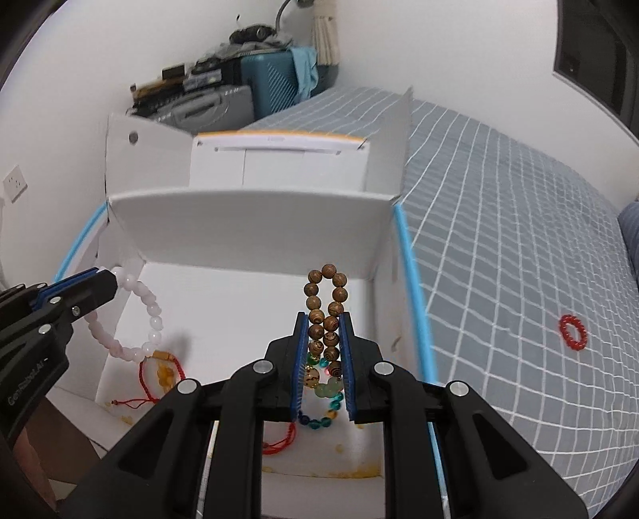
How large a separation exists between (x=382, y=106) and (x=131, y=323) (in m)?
0.993

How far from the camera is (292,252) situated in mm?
264

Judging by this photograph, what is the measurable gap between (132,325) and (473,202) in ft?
2.086

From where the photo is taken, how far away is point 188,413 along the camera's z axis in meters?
0.050

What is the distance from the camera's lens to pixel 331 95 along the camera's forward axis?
86.1 centimetres

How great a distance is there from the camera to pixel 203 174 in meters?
0.409

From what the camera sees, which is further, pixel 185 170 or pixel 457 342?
pixel 185 170

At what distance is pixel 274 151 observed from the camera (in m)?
0.405

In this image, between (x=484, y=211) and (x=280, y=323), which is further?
(x=484, y=211)

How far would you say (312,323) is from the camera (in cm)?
11.8

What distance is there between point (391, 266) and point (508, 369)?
202 millimetres

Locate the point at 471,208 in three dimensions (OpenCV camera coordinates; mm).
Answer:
(297, -106, 434)

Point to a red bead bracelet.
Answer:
(574, 332)

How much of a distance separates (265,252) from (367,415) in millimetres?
225

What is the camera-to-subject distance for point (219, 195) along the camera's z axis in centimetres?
20.9

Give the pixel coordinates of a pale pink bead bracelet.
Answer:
(138, 315)

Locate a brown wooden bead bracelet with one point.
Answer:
[326,304]

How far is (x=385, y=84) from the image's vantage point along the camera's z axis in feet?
2.896

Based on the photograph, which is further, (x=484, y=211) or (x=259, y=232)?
(x=484, y=211)

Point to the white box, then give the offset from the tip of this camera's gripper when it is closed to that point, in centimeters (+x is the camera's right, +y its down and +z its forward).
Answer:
(248, 240), offset (-8.4, -5.8, 12.3)

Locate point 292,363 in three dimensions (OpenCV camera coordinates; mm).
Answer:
(-12, 36, 80)

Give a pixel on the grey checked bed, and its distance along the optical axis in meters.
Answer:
(519,240), 0.378 meters
